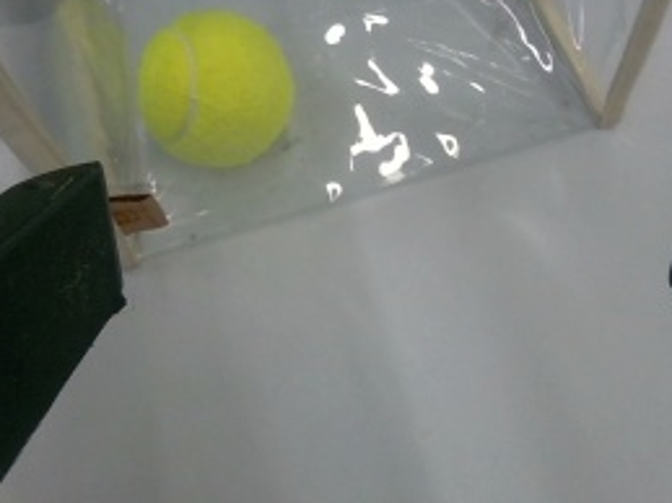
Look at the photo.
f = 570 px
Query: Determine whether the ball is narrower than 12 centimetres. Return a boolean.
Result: True
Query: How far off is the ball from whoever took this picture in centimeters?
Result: 22.1
